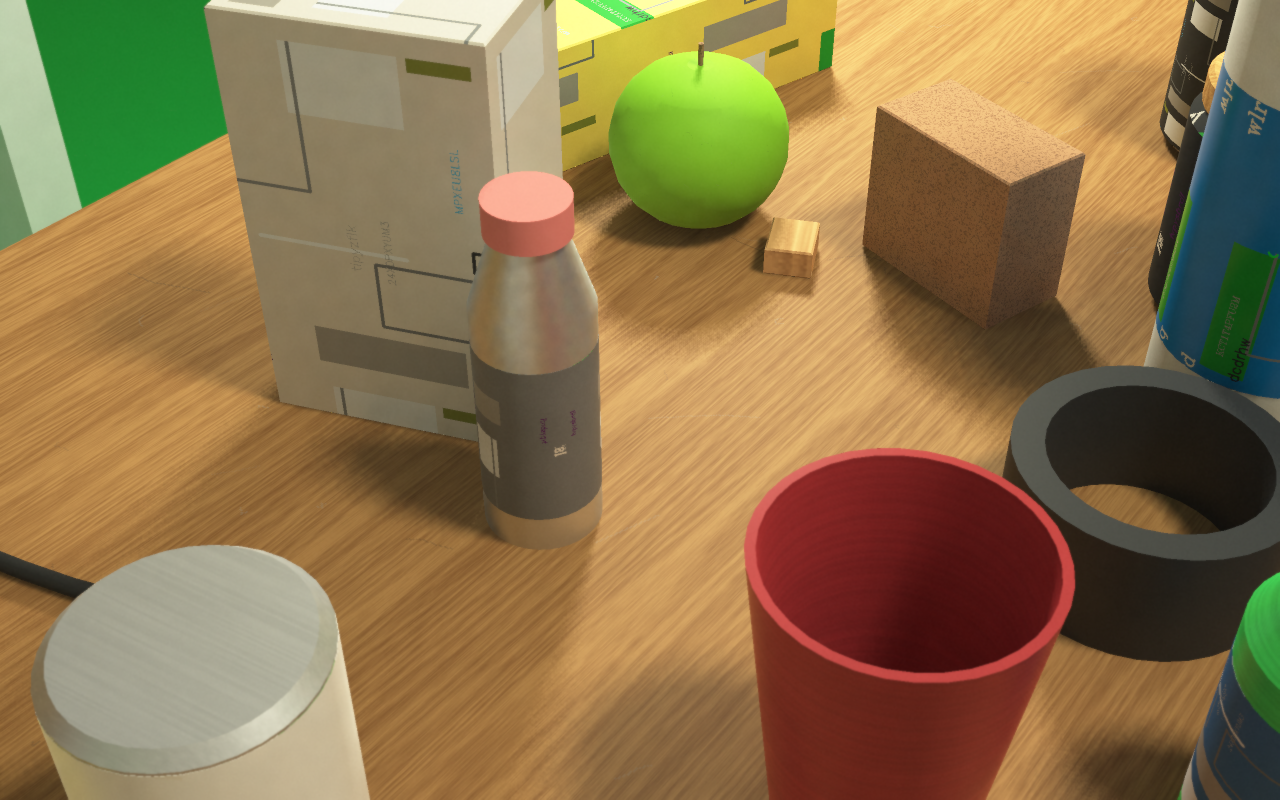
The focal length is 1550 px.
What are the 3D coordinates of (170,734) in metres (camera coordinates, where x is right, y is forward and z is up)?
(-0.109, 0.359, -0.077)

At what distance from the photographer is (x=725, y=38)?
2.566 ft

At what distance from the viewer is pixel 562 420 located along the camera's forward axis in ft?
1.718

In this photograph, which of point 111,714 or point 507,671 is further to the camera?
point 507,671

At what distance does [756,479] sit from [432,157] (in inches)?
6.78

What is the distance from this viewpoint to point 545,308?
49.7 cm

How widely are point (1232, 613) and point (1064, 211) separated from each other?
0.204 metres

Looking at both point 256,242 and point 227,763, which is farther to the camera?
point 256,242

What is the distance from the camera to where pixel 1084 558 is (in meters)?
0.504

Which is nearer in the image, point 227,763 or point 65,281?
point 227,763

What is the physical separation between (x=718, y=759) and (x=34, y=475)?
28.8 centimetres

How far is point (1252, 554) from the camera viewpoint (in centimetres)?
49.1

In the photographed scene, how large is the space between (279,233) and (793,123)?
12.68 inches

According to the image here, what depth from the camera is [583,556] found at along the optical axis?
557 millimetres

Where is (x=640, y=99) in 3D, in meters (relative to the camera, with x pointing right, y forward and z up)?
(0.000, 0.682, 0.132)

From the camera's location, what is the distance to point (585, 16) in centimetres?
74.5

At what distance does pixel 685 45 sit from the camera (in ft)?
2.518
